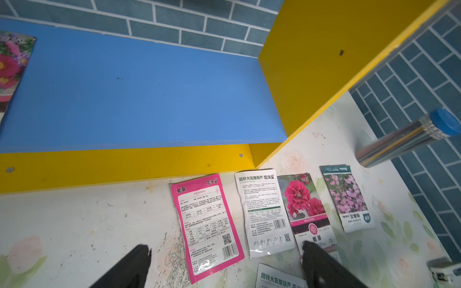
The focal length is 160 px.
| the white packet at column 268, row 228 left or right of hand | right |
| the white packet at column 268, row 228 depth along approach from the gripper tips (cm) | 18.7 |
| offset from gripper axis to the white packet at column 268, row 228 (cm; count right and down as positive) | 9.5, 21.1 |
